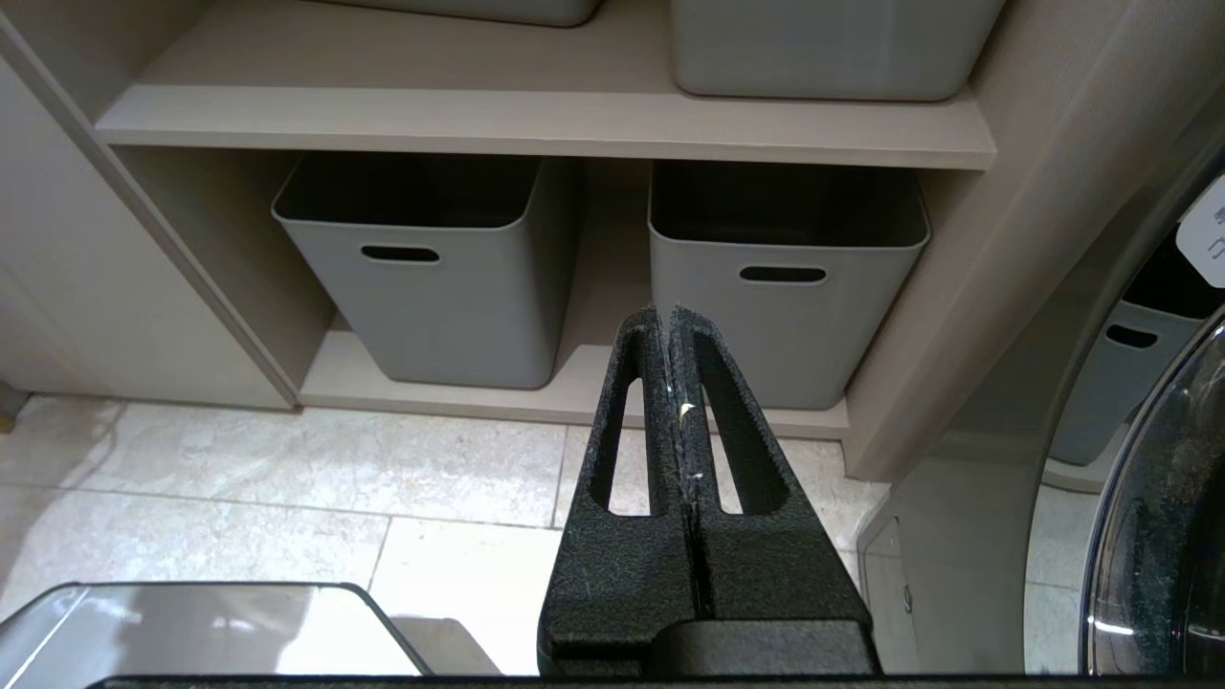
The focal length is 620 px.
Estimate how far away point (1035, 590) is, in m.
0.36
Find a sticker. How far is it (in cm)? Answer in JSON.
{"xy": [1197, 223], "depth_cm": 26.7}
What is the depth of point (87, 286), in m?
0.65
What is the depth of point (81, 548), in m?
0.74
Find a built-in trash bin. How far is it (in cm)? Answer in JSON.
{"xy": [810, 295], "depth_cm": 59.1}
